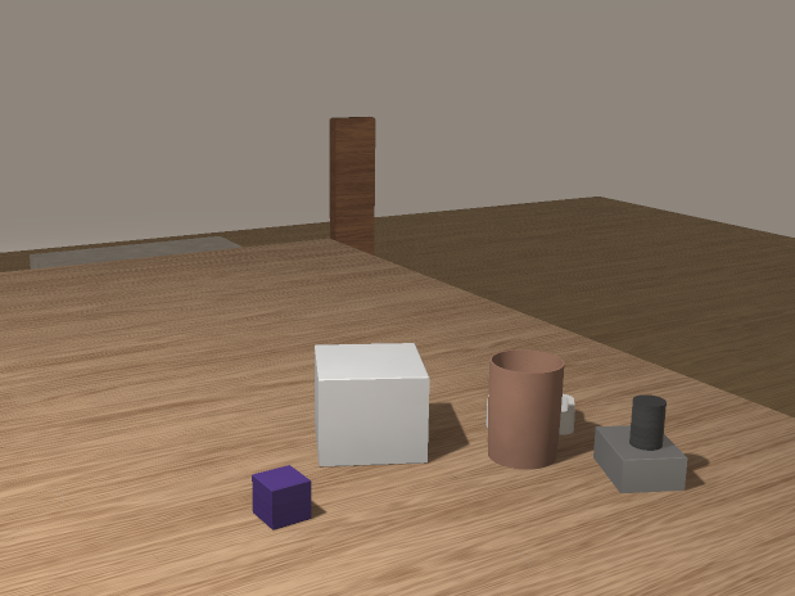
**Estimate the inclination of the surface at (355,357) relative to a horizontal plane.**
0 degrees

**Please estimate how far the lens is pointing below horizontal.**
15 degrees

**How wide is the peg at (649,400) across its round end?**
0.024 m

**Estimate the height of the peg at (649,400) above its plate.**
0.034 m

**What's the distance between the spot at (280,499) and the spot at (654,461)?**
0.262 m

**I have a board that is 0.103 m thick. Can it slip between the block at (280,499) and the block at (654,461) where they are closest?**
Yes

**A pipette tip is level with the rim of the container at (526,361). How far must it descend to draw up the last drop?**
0.068 m

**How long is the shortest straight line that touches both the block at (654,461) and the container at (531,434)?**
0.027 m

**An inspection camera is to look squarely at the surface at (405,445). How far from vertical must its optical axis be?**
90 degrees

